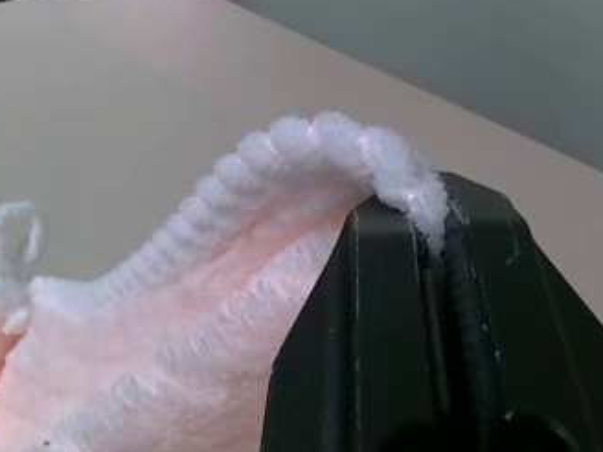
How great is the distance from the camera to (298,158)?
0.318 ft

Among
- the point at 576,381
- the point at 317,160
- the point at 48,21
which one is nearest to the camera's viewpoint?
the point at 576,381

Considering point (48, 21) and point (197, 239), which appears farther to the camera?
point (48, 21)

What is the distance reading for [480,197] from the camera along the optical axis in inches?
3.25

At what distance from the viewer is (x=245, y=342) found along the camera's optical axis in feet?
0.329

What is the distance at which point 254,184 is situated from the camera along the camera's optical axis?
10.3cm

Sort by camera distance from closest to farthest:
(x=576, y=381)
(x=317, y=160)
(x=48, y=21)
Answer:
(x=576, y=381), (x=317, y=160), (x=48, y=21)

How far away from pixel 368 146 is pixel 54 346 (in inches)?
4.61

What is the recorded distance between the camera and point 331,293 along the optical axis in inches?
2.84

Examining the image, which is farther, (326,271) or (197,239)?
(197,239)

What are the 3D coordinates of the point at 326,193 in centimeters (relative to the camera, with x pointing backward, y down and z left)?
(-9.7, -0.4, -0.3)

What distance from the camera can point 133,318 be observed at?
0.143 m

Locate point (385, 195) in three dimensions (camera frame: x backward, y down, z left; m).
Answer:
(-0.086, -0.004, -0.010)

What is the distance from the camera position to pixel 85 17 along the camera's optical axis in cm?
83.4

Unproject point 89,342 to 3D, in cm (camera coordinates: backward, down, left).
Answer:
(-16.3, 2.5, 4.6)

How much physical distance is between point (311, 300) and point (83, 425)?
61mm

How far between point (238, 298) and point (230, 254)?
1.1cm

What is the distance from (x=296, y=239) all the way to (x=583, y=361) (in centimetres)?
4.8

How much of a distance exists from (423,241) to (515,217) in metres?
0.010

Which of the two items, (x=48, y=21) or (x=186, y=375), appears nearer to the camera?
(x=186, y=375)

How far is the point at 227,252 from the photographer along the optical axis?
0.115 m

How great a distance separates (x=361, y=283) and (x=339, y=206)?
1.14 inches

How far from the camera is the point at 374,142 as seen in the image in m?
0.090
